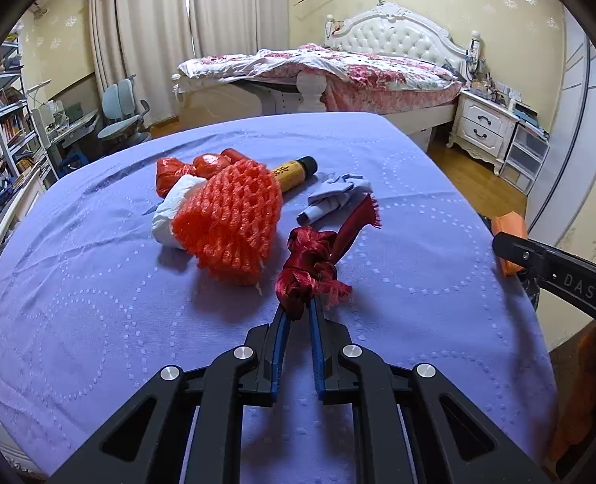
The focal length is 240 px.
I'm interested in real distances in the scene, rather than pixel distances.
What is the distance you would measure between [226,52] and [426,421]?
3264mm

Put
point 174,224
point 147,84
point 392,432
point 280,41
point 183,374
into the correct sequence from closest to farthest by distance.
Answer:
point 392,432 → point 183,374 → point 174,224 → point 147,84 → point 280,41

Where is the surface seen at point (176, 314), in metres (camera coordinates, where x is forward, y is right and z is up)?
(0.136, -0.078, -0.046)

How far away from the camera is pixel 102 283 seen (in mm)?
151

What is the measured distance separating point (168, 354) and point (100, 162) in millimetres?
459

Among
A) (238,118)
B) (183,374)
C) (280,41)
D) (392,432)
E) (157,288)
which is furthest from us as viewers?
(280,41)

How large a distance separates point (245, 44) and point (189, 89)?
5.200 feet

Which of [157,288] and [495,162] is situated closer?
[157,288]

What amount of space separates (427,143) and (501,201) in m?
0.70

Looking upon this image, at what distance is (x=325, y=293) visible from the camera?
114 mm

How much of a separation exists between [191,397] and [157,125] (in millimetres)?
3066

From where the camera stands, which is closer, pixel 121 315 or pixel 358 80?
pixel 121 315

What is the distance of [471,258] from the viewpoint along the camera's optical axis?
15.2cm

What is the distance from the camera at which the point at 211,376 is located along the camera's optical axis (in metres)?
0.06

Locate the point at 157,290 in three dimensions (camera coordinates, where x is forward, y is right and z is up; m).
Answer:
(0.148, -0.100, -0.034)

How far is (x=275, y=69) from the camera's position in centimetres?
62.7

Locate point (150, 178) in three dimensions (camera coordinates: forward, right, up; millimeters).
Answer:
(261, -191, 83)

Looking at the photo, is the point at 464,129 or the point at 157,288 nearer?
the point at 157,288

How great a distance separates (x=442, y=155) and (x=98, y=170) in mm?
2021

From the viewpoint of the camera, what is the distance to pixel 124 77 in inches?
61.82

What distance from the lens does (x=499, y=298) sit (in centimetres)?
12.5

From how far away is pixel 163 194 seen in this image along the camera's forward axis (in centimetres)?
19.0

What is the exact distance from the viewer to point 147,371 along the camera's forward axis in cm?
10.8
